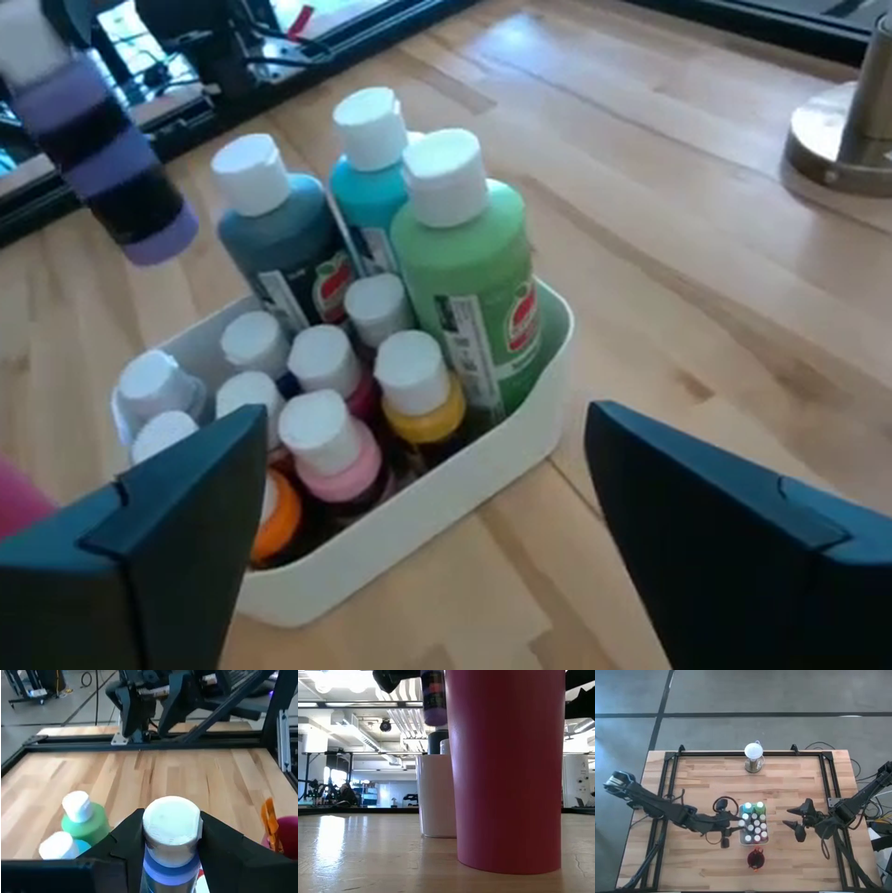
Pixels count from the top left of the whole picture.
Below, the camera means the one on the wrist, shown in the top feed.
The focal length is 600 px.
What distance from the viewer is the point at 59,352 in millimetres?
440

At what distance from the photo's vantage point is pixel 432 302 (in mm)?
227

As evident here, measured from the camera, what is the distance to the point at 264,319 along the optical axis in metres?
0.262

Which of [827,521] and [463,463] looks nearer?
[827,521]

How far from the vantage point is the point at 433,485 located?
0.843ft

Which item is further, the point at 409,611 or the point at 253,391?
the point at 409,611

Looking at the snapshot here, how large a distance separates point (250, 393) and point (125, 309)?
28.6cm

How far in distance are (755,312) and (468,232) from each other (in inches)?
8.05

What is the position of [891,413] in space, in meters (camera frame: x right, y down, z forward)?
(0.198, 0.035, 0.291)

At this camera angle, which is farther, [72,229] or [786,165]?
[72,229]

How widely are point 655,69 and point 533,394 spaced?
379 mm

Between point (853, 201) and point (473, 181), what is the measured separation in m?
0.290

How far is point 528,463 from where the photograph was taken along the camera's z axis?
29.9cm

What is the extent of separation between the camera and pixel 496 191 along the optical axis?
0.219m

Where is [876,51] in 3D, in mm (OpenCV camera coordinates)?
(236, -156, 356)

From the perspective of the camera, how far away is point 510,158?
47.7cm

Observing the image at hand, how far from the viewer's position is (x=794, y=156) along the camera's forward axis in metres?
0.401
